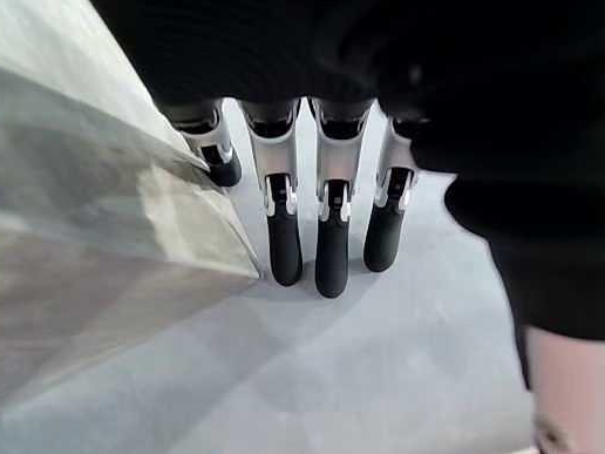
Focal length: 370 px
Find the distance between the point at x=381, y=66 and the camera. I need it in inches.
2.5

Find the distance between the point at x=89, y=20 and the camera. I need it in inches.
4.9

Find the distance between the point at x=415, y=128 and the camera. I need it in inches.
2.8

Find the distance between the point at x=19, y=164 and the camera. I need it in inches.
2.9

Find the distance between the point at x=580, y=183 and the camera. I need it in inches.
2.0

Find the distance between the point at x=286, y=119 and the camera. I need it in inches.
4.7

